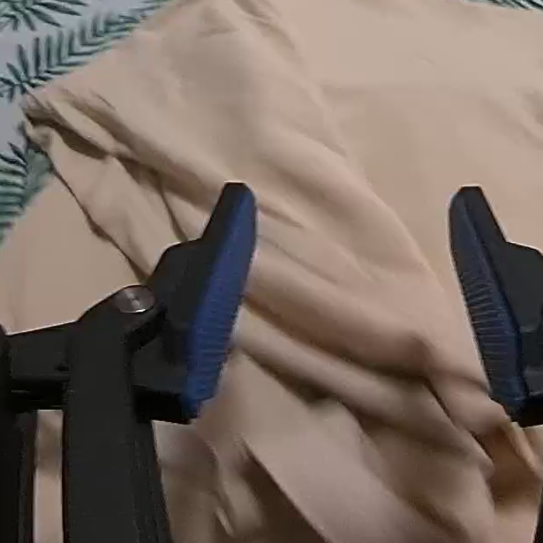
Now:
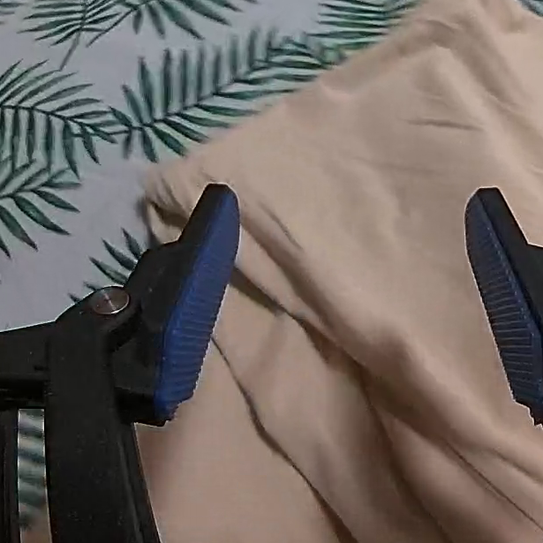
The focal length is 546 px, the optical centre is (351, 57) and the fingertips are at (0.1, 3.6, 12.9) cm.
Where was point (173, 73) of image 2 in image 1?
[41, 49]
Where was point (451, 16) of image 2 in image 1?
out of view
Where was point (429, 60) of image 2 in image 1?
[209, 2]
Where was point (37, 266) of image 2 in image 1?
out of view
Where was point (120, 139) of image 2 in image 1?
[6, 93]
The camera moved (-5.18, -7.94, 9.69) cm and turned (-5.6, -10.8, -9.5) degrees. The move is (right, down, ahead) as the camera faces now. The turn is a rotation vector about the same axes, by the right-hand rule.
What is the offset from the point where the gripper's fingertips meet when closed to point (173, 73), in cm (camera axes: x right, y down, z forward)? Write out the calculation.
In image 1: (41, 49)
Lens distortion: too large to triangulate
Depth ≈ 27.4 cm
Right of the camera ≈ -9.3 cm
Down from the camera ≈ 0.8 cm
Offset = (right, down, depth) − fingertips = (-9.3, 0.8, 27.4) − (0.1, 3.6, 12.9) = (-9.4, -2.8, 14.5) cm
Is that point where the fingertips would close? no
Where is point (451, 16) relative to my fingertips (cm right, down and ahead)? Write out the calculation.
In image 1: out of view, so can't triangulate
Depth ≈ 29.0 cm
Right of the camera = (x − centre x) × depth ÷ focal length = (451 − 351) × 29.0 ÷ 546 = 5.3 cm
Down from the camera = (y − centre y) × depth ÷ focal length = (16 − 57) × 29.0 ÷ 546 = -2.2 cm
Offset = (right, down, depth) − fingertips = (5.3, -2.2, 29.0) − (0.1, 3.6, 12.9) = (5.2, -5.8, 16.1) cm
Is that point where the fingertips would close? no
